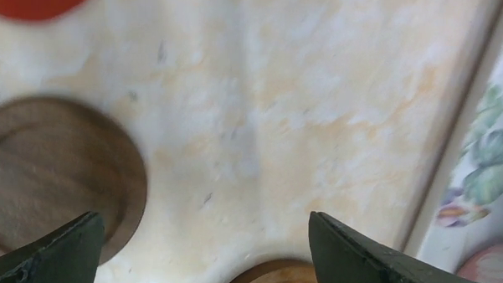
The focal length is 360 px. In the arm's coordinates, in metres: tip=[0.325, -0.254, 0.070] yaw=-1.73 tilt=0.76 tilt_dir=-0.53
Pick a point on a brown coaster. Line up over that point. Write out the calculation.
Brown coaster: pixel (46, 165)
Spot straight below the gripper: (174, 193)
Error right in the picture ~ -0.062 m
Error up in the picture ~ 0.019 m
Picture right, in the arm's axes = (cos(yaw), sin(yaw)) = (cos(-1.73), sin(-1.73)) = (-0.159, -0.987)
Picture up, in the arm's axes = (-sin(yaw), cos(yaw)) = (0.987, -0.159)
Move = error right * picture right + error up * picture up = -0.062 * (-0.159, -0.987) + 0.019 * (0.987, -0.159) = (0.029, 0.058) m
Target = tip + move = (0.325, -0.254) + (0.029, 0.058) = (0.354, -0.196) m
Length of the move = sqrt(0.029**2 + 0.058**2) = 0.065 m
Already lined up (within 0.02 m)? 0.065 >= 0.02, so no
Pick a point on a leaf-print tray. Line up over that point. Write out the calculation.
Leaf-print tray: pixel (497, 156)
Spot straight below the gripper: (174, 193)
Error right in the picture ~ 0.240 m
Error up in the picture ~ 0.013 m
Picture right, in the arm's axes = (cos(yaw), sin(yaw)) = (cos(-1.73), sin(-1.73)) = (-0.159, -0.987)
Picture up, in the arm's axes = (-sin(yaw), cos(yaw)) = (0.987, -0.159)
Move = error right * picture right + error up * picture up = 0.240 * (-0.159, -0.987) + 0.013 * (0.987, -0.159) = (-0.025, -0.239) m
Target = tip + move = (0.325, -0.254) + (-0.025, -0.239) = (0.300, -0.493) m
Length of the move = sqrt((-0.025)**2 + (-0.239)**2) = 0.240 m
Already lined up (within 0.02 m)? 0.240 >= 0.02, so no
